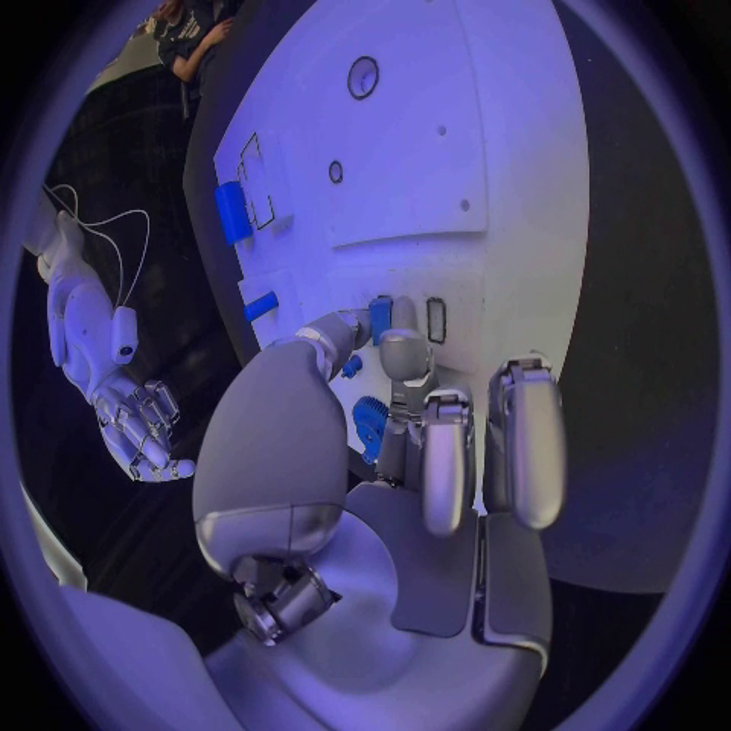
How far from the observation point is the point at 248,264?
0.24m

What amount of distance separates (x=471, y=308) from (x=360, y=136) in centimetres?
10.2

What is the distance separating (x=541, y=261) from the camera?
7.2 cm

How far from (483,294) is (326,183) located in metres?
0.12

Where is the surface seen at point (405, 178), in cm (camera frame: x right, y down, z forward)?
(2.0, -7.8, 9.0)

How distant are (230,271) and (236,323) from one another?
0.416 ft

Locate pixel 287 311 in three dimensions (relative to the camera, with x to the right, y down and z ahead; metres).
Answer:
(-0.090, -0.047, 0.214)

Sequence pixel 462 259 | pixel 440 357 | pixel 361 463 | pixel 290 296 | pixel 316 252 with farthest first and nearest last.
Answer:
pixel 361 463 → pixel 290 296 → pixel 316 252 → pixel 440 357 → pixel 462 259

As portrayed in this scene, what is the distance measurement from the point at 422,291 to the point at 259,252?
8.17 inches

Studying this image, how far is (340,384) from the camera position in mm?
232

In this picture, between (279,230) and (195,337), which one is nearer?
(279,230)

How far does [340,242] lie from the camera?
13.5 centimetres

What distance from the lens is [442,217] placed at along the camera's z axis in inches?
3.49

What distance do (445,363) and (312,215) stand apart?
0.14m

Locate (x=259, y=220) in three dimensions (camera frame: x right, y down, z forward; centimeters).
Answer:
(-10.2, -10.8, 15.8)

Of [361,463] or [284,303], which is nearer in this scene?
[284,303]

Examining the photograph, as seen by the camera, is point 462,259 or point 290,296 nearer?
point 462,259

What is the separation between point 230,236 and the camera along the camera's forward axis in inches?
7.38

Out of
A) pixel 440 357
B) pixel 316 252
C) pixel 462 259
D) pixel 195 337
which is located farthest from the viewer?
pixel 195 337

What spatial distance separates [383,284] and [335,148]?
0.08m

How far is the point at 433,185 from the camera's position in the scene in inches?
3.29

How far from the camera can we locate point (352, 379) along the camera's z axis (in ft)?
0.69

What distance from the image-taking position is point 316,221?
0.483ft
